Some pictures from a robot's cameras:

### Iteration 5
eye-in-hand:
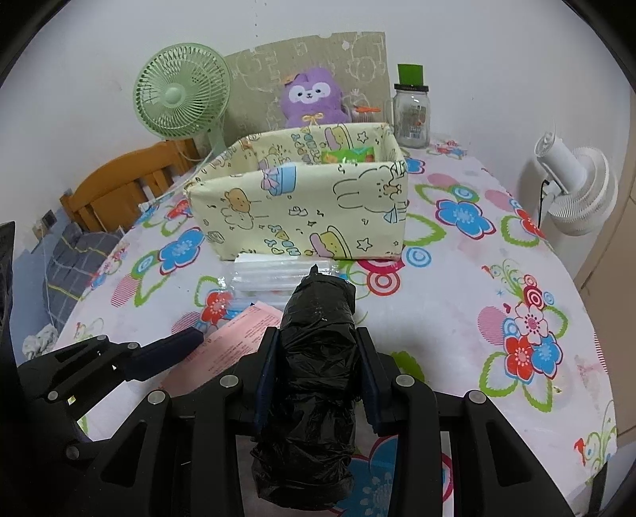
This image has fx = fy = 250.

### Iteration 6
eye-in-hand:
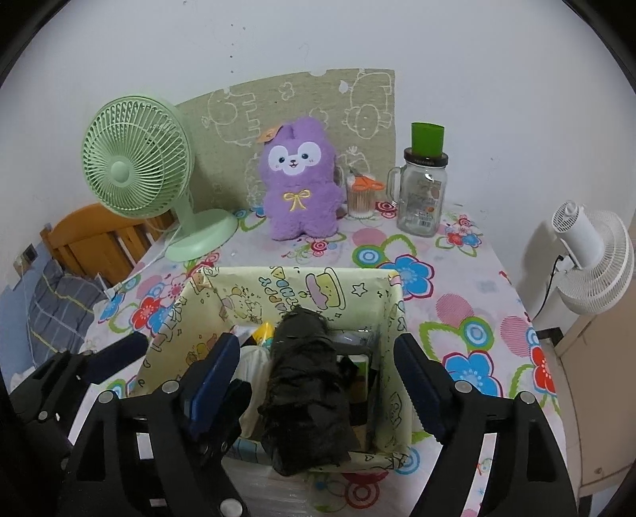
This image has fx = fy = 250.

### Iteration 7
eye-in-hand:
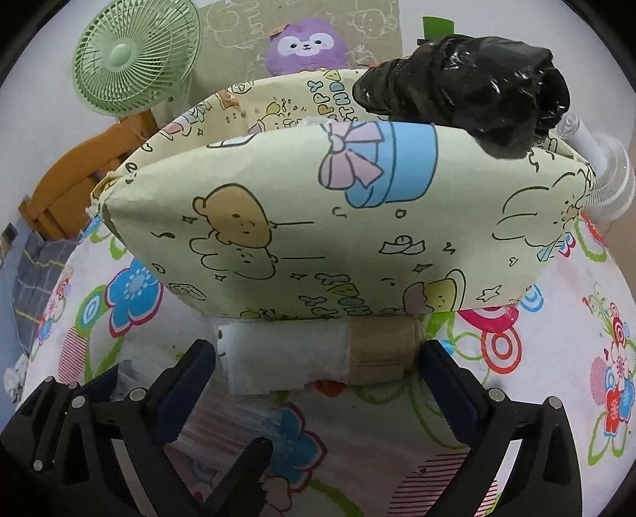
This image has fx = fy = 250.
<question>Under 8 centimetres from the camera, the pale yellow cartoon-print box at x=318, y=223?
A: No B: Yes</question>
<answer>B</answer>
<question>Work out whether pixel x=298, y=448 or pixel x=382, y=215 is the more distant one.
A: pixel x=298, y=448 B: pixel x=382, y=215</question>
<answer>A</answer>
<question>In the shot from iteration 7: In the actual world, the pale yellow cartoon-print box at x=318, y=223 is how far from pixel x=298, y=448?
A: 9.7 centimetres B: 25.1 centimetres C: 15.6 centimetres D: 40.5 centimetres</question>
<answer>A</answer>
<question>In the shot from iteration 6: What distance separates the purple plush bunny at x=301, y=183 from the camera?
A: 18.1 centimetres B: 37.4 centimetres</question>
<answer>B</answer>
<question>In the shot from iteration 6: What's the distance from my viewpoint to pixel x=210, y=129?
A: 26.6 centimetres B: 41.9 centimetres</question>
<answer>B</answer>
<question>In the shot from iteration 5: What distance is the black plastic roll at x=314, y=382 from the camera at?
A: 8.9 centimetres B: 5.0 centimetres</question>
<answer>A</answer>
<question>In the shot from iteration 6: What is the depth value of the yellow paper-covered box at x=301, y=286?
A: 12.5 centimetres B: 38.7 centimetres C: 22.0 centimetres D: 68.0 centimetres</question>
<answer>C</answer>
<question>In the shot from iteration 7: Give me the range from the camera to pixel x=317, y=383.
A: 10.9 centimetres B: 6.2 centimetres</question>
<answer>A</answer>
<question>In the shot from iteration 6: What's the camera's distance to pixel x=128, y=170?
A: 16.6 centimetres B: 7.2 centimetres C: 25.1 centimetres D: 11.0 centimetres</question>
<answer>C</answer>
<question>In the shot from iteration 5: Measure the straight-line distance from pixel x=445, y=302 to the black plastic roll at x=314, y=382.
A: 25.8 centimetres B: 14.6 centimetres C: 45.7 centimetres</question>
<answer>B</answer>
